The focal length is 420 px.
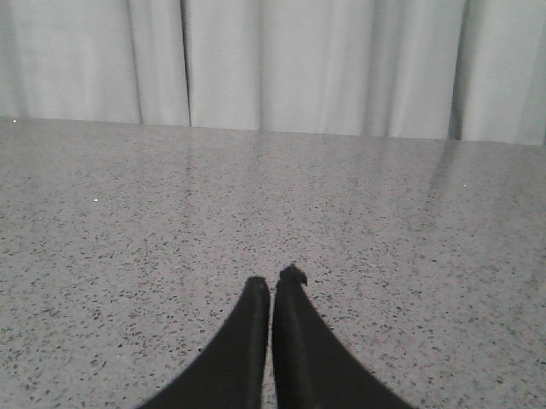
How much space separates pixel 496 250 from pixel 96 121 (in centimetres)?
54.7

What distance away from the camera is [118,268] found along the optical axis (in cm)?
28.6

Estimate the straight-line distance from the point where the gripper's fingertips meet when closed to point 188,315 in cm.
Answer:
14.4

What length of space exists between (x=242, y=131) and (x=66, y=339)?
443 mm

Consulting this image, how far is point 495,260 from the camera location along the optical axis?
32.6 cm

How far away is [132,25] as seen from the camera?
0.585 metres

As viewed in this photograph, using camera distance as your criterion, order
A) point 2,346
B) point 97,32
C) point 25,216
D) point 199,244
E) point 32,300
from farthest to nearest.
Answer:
point 97,32 > point 25,216 > point 199,244 > point 32,300 > point 2,346

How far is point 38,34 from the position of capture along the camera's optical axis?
57.8cm

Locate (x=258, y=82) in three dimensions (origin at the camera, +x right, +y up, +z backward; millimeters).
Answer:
(-23, 154, -615)

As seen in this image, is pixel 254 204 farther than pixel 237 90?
No

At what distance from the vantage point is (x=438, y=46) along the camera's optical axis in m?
0.595

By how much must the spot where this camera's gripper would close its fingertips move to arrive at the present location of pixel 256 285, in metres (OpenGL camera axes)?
(-0.004, 0.009, 0.011)

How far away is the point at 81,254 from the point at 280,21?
43.2 cm

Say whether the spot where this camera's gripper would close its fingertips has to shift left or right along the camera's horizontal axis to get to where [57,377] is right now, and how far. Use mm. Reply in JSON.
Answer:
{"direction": "left", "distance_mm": 102}

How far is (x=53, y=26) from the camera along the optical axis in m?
0.575

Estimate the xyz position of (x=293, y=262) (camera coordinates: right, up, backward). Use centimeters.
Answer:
(1.4, -5.4, -30.5)

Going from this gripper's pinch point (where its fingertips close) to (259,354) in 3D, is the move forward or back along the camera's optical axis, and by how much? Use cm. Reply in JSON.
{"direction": "back", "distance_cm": 3.9}

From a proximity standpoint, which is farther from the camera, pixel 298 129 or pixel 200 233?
pixel 298 129

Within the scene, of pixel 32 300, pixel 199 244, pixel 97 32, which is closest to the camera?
pixel 32 300

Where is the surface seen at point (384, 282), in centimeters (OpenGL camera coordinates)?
(7.6, -6.5, -28.8)

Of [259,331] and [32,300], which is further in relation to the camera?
[32,300]

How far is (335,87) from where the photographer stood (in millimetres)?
607

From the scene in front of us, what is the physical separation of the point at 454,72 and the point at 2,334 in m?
0.622

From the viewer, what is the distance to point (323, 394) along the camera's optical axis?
65mm

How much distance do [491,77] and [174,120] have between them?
467 millimetres

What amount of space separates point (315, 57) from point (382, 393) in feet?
1.905

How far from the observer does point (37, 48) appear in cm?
58.6
